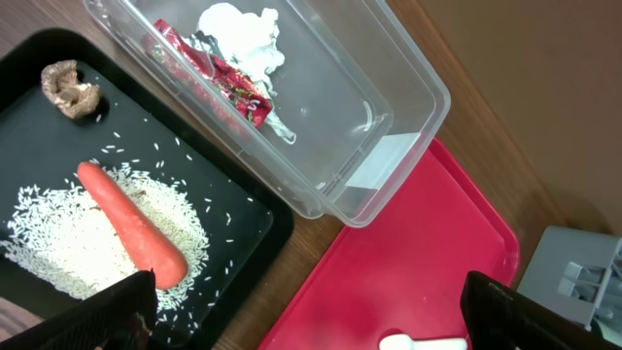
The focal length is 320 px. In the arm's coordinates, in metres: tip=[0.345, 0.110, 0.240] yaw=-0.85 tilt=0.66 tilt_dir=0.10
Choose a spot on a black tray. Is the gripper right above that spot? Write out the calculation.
Black tray: pixel (233, 210)
Spot straight below the gripper: (210, 222)
Error right in the picture ~ 0.023 m
Error up in the picture ~ 0.013 m
Picture right, in the arm's axes = (cos(yaw), sin(yaw)) = (cos(-0.85), sin(-0.85)) = (0.660, -0.751)
Picture up, in the arm's axes = (-sin(yaw), cos(yaw)) = (0.751, 0.660)
Move = error right * picture right + error up * picture up = 0.023 * (0.660, -0.751) + 0.013 * (0.751, 0.660) = (0.025, -0.009) m
Target = tip + move = (0.345, 0.110) + (0.025, -0.009) = (0.370, 0.101) m
Length of the move = sqrt(0.025**2 + (-0.009)**2) = 0.027 m
Lined up (within 0.02 m)? 0.027 >= 0.02, so no
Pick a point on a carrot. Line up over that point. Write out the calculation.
Carrot: pixel (131, 228)
Spot straight below the gripper: (210, 222)
Error right in the picture ~ -0.069 m
Error up in the picture ~ -0.001 m
Picture right, in the arm's axes = (cos(yaw), sin(yaw)) = (cos(-0.85), sin(-0.85)) = (0.660, -0.751)
Picture up, in the arm's axes = (-sin(yaw), cos(yaw)) = (0.751, 0.660)
Move = error right * picture right + error up * picture up = -0.069 * (0.660, -0.751) + (-0.001) * (0.751, 0.660) = (-0.046, 0.051) m
Target = tip + move = (0.345, 0.110) + (-0.046, 0.051) = (0.299, 0.161) m
Length of the move = sqrt((-0.046)**2 + 0.051**2) = 0.069 m
Lined up before moving (within 0.02 m)? 0.069 >= 0.02, so no
